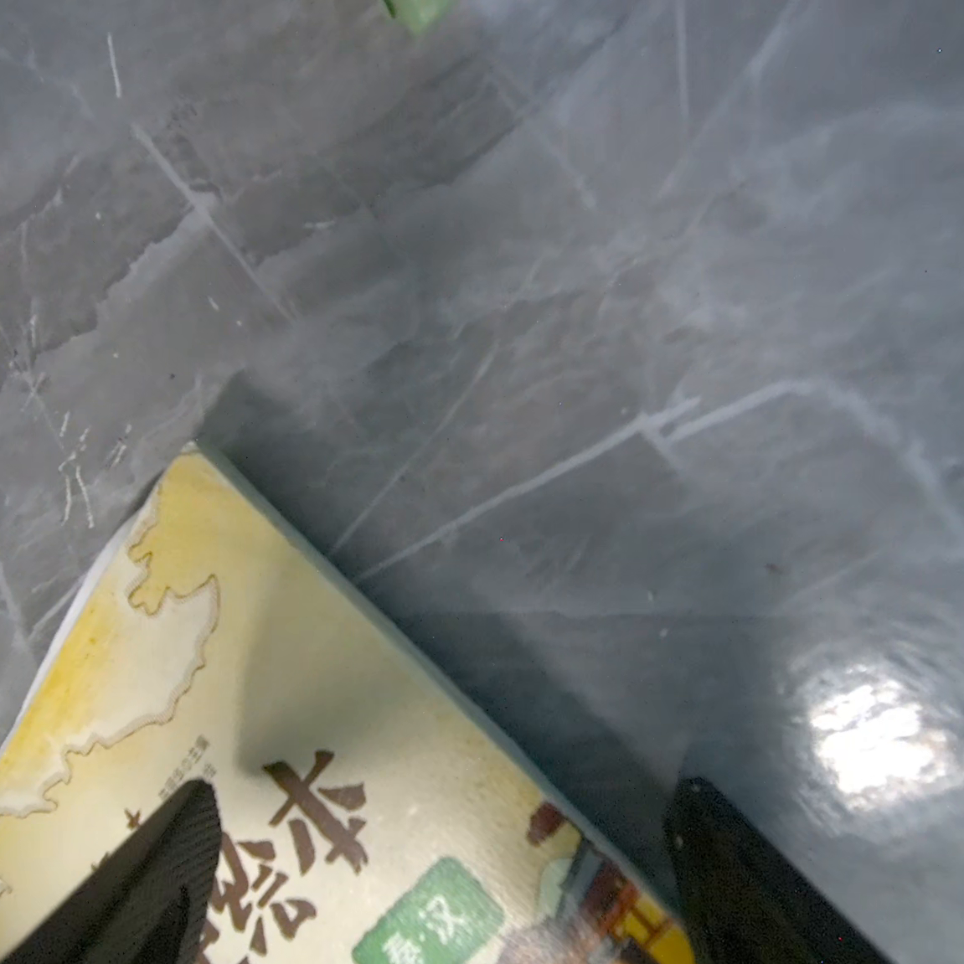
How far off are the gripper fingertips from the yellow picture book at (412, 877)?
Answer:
0.7 inches
